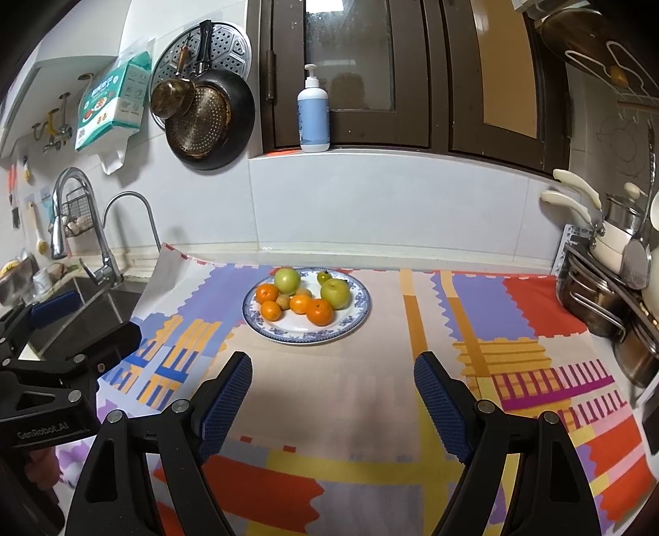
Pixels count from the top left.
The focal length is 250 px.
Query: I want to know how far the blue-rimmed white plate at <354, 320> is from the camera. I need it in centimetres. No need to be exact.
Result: 39 cm
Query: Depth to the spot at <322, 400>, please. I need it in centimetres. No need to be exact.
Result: 28 cm
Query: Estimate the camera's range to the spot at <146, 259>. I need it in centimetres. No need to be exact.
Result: 60 cm
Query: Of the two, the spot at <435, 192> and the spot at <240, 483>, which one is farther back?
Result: The spot at <435, 192>
